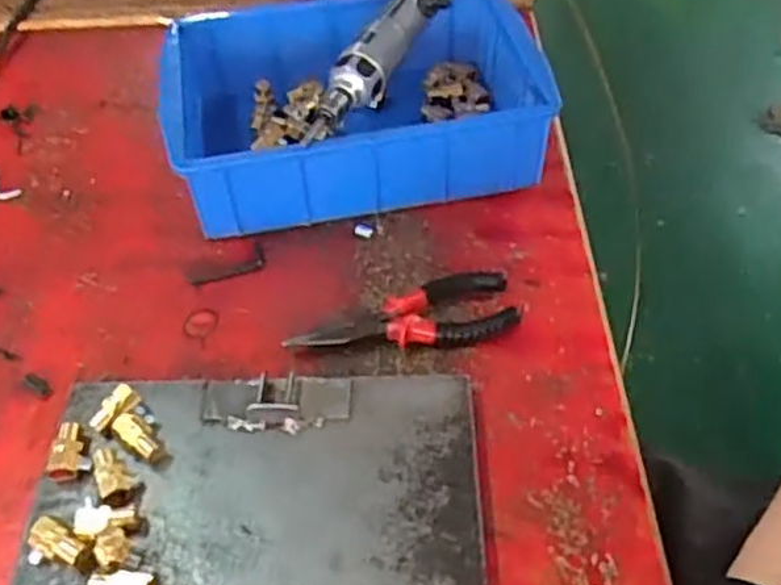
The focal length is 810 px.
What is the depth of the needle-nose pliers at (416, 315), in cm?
55.5
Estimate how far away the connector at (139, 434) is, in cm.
48.6
